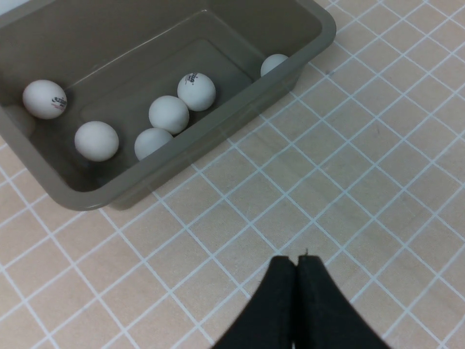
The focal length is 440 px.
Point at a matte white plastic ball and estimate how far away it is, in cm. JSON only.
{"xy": [96, 139], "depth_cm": 41.7}
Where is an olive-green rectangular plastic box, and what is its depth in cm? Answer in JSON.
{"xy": [117, 49], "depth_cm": 50.2}
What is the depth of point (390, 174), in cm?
46.1
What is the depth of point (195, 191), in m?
0.436
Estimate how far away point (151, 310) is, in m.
0.380
